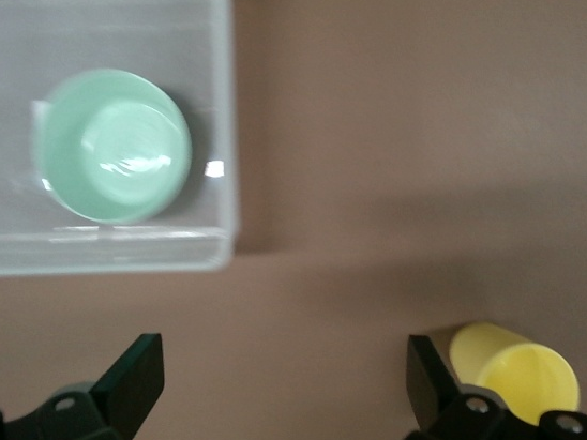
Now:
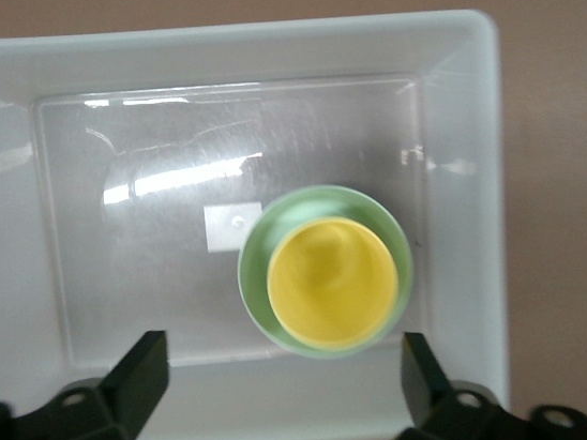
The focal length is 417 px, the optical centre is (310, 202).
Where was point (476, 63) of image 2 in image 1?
out of view
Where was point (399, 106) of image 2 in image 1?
[209, 22]
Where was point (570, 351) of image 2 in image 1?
[370, 255]
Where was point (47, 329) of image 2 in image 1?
out of view
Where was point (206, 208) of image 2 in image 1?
[37, 106]
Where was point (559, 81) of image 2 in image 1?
[357, 5]
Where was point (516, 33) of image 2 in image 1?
out of view
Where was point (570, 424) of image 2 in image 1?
on the gripper
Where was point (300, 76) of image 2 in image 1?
out of view
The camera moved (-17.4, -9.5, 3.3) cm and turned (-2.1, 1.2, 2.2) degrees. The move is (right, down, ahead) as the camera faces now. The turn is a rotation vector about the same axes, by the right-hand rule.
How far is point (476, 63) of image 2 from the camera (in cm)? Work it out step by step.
Match in image 1: out of view, so can't triangulate
Estimated depth ≈ 24.0 cm
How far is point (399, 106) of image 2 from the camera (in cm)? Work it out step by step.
Match in image 1: (209, 22)
Lens distortion: small
Without the rotation = (209, 22) rotated by (2.1, -1.2, -2.2) degrees = (191, 7)
Parallax in x = 191 − 399 = -208 px
Pixels from centre = 191 − 310 = -119 px
Depth = (focal length × move right − pixels from centre × move ahead) ÷ parallax = (417 × (-17.4) − (-119) × 3.3) ÷ (-208) = (-7255.8 − (-392.7)) ÷ (-208) = -6863.1 ÷ (-208) = 33.0 cm
